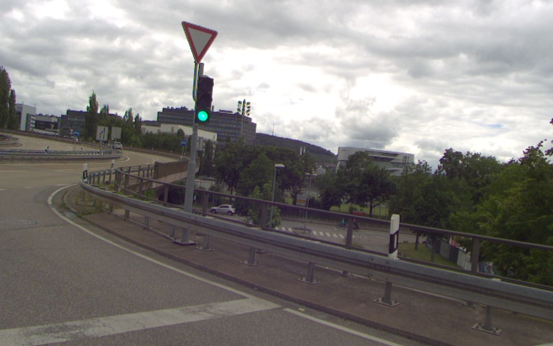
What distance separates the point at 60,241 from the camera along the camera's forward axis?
8717 millimetres

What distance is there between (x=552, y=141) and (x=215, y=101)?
64.2 ft

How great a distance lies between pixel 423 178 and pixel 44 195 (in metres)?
49.2

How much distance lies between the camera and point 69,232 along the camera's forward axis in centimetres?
984

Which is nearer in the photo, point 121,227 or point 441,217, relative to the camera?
point 121,227

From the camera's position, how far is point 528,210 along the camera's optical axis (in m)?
22.6

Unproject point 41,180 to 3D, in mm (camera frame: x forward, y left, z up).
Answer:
(24233, 12010, -358)

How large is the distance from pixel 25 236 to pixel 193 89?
4.14m

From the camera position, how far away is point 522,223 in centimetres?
2188

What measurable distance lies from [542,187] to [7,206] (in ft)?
70.6

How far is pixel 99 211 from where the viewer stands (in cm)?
1354

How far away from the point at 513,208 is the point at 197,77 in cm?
1878

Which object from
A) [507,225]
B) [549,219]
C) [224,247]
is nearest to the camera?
[224,247]

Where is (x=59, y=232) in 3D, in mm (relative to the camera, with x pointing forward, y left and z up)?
(9771, 4467, -1172)

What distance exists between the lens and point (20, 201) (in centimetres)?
1466

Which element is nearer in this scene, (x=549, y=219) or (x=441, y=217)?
(x=549, y=219)

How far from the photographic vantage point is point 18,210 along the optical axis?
41.2ft

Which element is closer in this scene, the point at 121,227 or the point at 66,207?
the point at 121,227

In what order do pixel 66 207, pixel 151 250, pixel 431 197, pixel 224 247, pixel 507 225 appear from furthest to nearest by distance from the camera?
pixel 431 197, pixel 507 225, pixel 66 207, pixel 224 247, pixel 151 250

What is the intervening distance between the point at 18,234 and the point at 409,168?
2270 inches

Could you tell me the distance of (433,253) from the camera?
176ft

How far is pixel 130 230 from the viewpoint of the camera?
35.2 feet

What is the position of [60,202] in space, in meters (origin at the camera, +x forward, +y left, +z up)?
(15.93, 7.24, -0.97)
